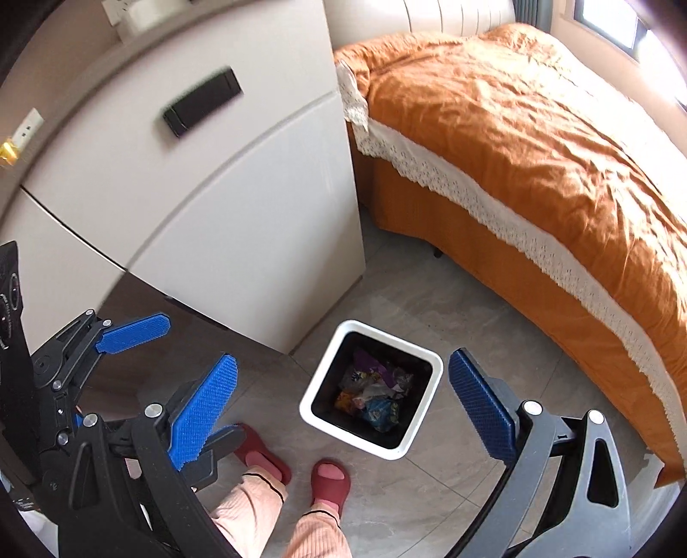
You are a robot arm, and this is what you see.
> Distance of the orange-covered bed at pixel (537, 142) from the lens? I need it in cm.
33.5cm.
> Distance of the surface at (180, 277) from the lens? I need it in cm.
27.0cm.
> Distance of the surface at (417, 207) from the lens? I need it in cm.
59.7cm.
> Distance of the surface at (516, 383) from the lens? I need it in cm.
62.6cm.
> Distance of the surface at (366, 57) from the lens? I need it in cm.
39.7cm.
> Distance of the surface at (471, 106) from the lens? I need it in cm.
37.1cm.
